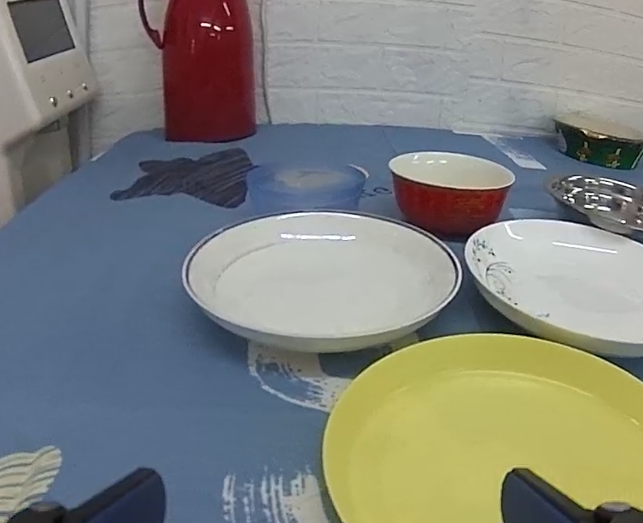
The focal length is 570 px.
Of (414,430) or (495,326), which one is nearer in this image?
(414,430)

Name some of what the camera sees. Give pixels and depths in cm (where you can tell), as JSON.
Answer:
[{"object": "flower-patterned white plate", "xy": [587, 284], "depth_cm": 39.7}, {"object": "steel bowl", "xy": [619, 207]}, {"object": "red bowl", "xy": [451, 190], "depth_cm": 43.5}, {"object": "green bowl", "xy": [602, 140], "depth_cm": 73.2}, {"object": "blue-rimmed white plate", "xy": [323, 280], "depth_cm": 38.9}, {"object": "red thermos jug", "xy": [205, 43], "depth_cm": 74.0}]

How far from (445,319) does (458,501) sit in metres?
0.150

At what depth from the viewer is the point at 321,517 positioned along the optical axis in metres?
0.217

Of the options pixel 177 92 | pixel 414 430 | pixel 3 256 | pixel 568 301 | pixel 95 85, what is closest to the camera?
pixel 414 430

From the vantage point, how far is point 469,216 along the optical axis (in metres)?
0.450

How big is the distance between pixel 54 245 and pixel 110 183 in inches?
7.00

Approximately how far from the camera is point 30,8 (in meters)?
0.670

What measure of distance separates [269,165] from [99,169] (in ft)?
0.718

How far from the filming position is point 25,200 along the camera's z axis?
748mm

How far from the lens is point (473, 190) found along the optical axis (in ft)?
1.422

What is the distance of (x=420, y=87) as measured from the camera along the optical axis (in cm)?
87.0

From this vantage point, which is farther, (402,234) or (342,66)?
(342,66)

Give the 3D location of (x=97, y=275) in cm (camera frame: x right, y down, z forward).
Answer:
(-17.0, 0.7, 41.0)

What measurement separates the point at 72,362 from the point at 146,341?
0.156 feet

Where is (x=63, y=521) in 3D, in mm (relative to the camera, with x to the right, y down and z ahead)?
(-48, 46, 89)

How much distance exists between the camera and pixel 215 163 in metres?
0.678

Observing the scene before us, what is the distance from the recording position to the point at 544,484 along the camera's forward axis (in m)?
0.116
